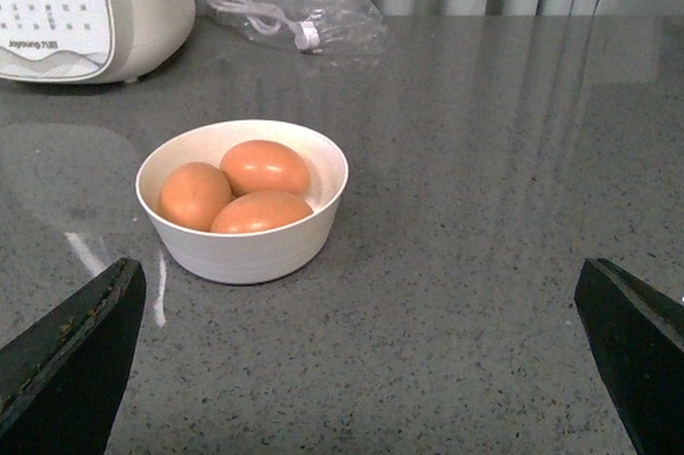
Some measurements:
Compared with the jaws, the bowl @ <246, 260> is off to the left.
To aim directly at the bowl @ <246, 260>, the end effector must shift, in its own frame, down.
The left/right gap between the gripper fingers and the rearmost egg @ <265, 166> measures 34 millimeters to the left.
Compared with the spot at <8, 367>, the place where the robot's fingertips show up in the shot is higher.
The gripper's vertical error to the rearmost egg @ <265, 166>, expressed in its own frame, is 96 millimeters down.
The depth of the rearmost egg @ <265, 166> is 318 millimeters.
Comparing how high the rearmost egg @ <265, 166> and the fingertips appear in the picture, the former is higher.
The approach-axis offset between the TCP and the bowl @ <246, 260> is 129 millimeters.
